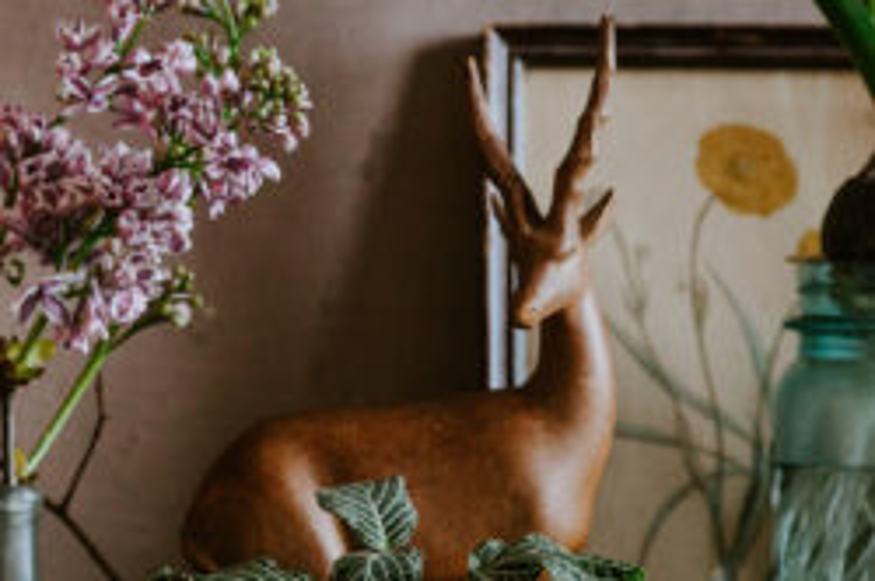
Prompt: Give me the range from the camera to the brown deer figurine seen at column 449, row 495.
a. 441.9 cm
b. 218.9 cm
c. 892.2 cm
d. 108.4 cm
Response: d

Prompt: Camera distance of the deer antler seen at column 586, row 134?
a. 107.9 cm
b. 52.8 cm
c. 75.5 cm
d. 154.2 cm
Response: a

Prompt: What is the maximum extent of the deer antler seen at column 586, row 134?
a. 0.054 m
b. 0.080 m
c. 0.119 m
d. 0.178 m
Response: b

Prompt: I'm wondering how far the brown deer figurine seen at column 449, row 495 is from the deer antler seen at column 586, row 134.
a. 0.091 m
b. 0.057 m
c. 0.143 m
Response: c

